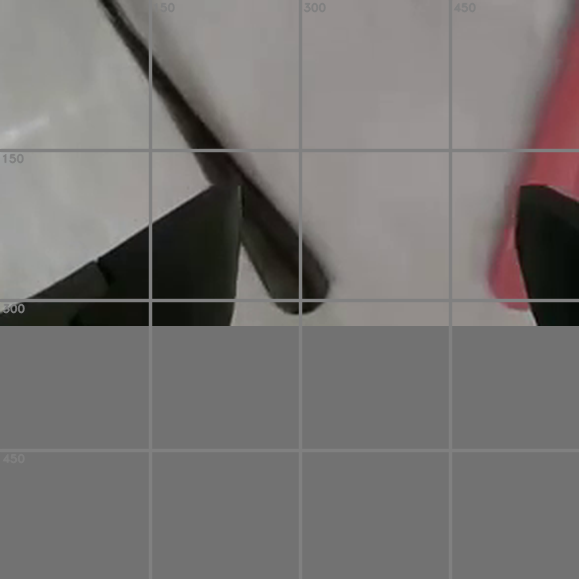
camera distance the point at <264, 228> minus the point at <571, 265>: 11.9 centimetres
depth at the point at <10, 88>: 20.9 centimetres
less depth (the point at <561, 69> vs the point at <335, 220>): The point at <561, 69>
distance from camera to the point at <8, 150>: 21.6 centimetres
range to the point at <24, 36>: 20.2 centimetres
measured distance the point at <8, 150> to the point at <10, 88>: 2.2 centimetres
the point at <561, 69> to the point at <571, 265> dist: 10.0 centimetres
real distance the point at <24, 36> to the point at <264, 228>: 9.6 centimetres
